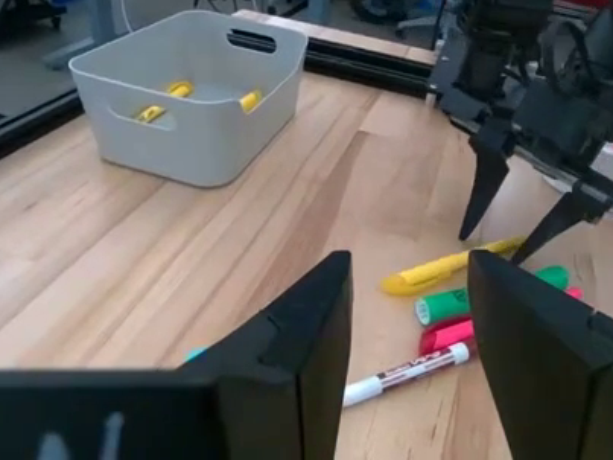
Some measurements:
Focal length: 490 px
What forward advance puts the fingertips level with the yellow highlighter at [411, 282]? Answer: 0.202 meters ahead.
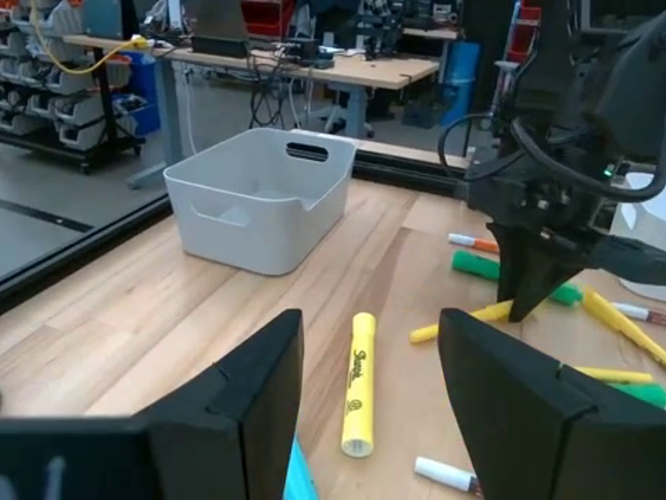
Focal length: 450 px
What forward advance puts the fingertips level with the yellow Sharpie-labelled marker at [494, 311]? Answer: 0.244 meters ahead.
